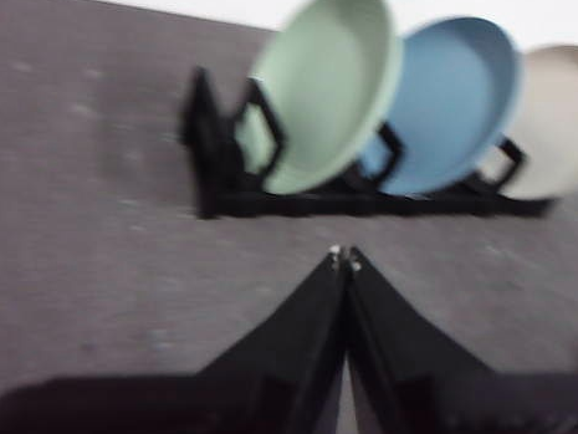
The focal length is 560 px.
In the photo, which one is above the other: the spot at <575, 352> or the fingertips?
the fingertips
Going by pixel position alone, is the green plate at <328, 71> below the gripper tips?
no
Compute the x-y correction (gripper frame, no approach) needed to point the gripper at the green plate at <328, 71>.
left by 0.015 m / down by 0.041 m
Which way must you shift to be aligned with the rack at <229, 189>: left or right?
left
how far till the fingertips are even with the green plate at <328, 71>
about 0.401 m
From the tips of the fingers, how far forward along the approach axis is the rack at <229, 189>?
about 0.312 m
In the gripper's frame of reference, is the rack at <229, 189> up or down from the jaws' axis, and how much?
down by 0.121 m
